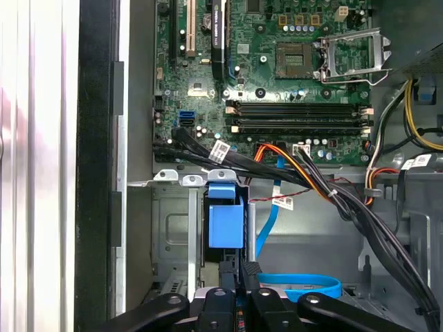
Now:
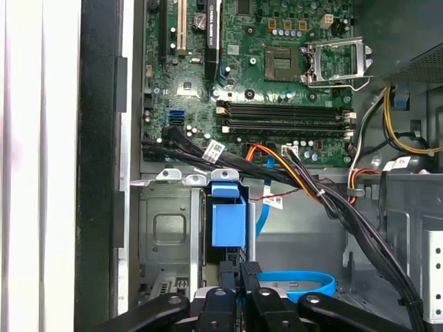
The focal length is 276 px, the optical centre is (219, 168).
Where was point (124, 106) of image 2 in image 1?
[121, 108]
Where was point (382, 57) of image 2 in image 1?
[402, 48]
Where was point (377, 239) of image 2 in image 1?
[393, 242]
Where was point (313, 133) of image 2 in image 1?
[327, 131]
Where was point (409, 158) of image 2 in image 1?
[429, 156]
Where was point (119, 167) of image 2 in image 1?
[116, 168]
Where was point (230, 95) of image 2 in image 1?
[240, 94]
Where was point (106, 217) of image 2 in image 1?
[103, 217]
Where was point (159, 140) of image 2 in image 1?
[169, 141]
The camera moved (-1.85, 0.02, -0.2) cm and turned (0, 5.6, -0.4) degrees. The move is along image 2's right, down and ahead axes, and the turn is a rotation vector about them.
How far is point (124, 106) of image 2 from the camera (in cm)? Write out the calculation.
In image 1: (121, 108)
Lens distortion: small
Corrected for the turn = (121, 108) rotated by (0, -5.6, 0.4) degrees = (90, 105)
Parallax in x = 90 - 124 = -34 px
Pixels from centre = 90 - 219 = -129 px
Depth = (focal length * move right - pixels from centre * move ahead) / parallax = (276 * (-1.85) - (-129) * (-0.2)) / (-34) = (-510.6 - 25.8) / (-34) = -536.4 / (-34) = 15.8 cm
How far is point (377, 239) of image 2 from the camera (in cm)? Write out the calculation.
In image 1: (393, 242)
Lens distortion: small
Corrected for the turn = (393, 242) rotated by (0, -5.6, 0.4) degrees = (357, 239)
Parallax in x = 357 - 377 = -20 px
Pixels from centre = 357 - 219 = 138 px
Depth = (focal length * move right - pixels from centre * move ahead) / parallax = (276 * (-1.85) - 138 * (-0.2)) / (-20) = (-510.6 - (-27.6)) / (-20) = -483 / (-20) = 24.1 cm
